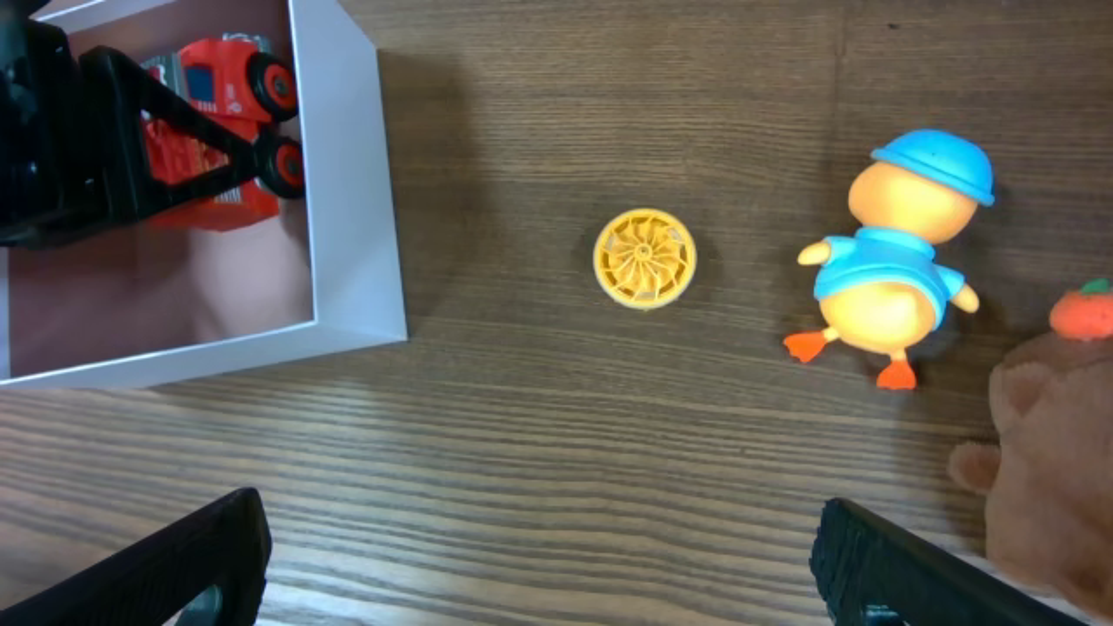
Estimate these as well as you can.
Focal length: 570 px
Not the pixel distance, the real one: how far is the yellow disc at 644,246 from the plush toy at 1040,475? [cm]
19.0 centimetres or so.

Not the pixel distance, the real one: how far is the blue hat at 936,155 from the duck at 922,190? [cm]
1.5 centimetres or so.

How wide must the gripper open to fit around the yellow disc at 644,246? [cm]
Something like 5.1 centimetres.

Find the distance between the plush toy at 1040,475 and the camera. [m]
Approximately 0.225 metres.

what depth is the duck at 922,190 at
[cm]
Around 24.7 centimetres.

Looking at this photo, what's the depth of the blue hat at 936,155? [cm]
I'd say 24.3 centimetres.

